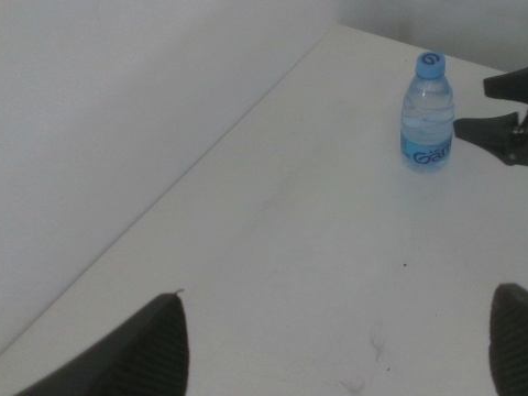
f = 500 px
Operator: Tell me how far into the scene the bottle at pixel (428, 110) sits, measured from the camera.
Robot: around 0.580 metres
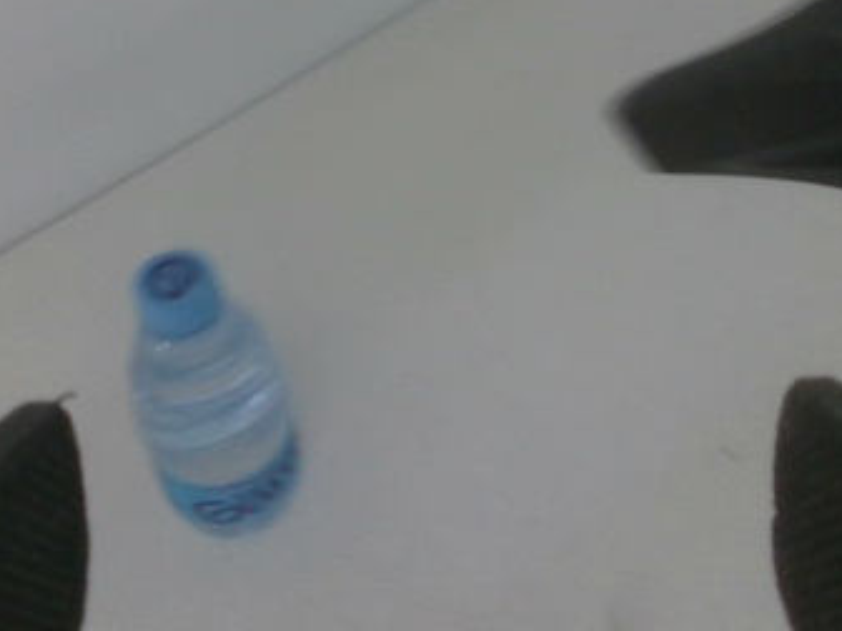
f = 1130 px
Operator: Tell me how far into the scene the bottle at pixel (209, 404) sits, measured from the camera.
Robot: around 0.432 metres
